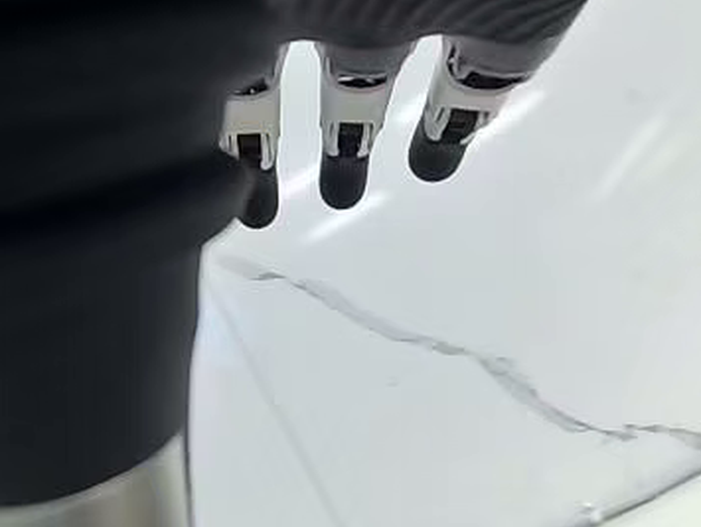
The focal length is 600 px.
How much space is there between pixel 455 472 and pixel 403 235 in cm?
18.8

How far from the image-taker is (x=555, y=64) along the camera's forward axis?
54.7 centimetres

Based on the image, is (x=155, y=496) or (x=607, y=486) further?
(x=607, y=486)

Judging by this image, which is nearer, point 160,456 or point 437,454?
point 160,456

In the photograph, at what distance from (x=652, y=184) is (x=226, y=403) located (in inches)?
14.89

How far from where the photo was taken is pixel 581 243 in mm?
513

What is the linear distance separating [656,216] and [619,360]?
0.117m

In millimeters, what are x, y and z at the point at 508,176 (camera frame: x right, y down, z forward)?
(125, -70, 524)

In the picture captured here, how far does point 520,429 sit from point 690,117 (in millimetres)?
284

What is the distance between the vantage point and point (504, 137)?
53.2 centimetres

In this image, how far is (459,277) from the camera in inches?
19.89

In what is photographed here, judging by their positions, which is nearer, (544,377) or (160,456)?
(160,456)

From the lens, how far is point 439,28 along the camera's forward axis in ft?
0.288

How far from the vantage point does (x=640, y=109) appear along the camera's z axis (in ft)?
1.770

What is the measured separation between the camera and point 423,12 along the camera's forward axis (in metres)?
0.082

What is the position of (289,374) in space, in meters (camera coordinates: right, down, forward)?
(-0.050, 0.091, 0.484)

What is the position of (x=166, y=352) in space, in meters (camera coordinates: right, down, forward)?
(-0.019, 0.010, 0.061)

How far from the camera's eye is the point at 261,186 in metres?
0.147

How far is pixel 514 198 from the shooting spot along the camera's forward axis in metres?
0.520

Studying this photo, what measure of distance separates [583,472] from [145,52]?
1.627 feet

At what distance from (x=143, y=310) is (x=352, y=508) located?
0.449 m
